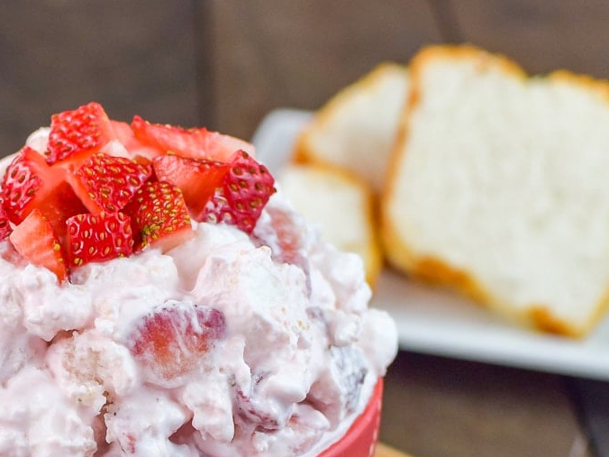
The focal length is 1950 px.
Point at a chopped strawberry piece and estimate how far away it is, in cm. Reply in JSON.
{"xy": [187, 141], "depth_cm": 44.2}
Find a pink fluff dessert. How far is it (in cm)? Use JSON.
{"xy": [116, 320], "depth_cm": 40.5}
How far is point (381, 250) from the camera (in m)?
0.650
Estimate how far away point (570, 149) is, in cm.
65.7
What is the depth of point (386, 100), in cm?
70.1
